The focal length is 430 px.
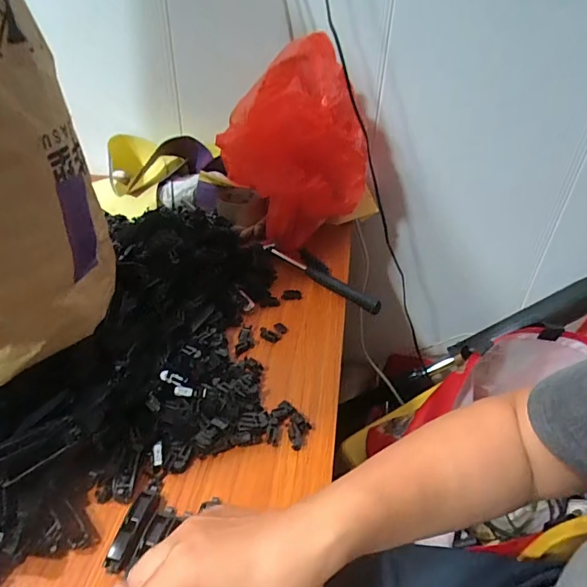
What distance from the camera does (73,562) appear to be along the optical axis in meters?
0.359

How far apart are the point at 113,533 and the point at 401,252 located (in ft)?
2.747

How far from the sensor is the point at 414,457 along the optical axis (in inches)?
11.58

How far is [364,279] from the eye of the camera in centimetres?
98.6

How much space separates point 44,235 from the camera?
1.181 feet

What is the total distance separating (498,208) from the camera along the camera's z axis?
99.8 centimetres

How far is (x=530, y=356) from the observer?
2.127ft

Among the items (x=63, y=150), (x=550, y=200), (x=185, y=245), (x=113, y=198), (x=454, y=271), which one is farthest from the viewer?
(x=454, y=271)

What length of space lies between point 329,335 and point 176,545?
1.325ft

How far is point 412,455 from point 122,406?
11.57 inches

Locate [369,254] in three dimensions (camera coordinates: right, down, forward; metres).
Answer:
(0.164, -0.085, 0.942)

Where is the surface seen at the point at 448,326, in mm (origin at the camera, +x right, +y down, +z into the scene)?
(437, 94, 1219)

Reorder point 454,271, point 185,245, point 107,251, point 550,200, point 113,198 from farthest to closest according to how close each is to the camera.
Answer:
point 454,271 > point 550,200 > point 113,198 > point 185,245 > point 107,251

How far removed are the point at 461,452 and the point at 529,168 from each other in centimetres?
81.6

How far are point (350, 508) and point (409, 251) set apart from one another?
0.853 metres

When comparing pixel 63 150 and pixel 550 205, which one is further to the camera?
pixel 550 205

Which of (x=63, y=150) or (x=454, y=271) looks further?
(x=454, y=271)

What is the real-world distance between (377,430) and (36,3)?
1096mm

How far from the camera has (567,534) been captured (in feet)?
1.438

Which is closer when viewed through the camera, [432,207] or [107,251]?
[107,251]

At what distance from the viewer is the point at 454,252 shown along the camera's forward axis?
3.535 feet

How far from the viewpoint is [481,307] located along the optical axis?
1.189 m

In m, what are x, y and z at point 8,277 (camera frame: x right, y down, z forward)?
(-0.222, -0.012, 0.338)
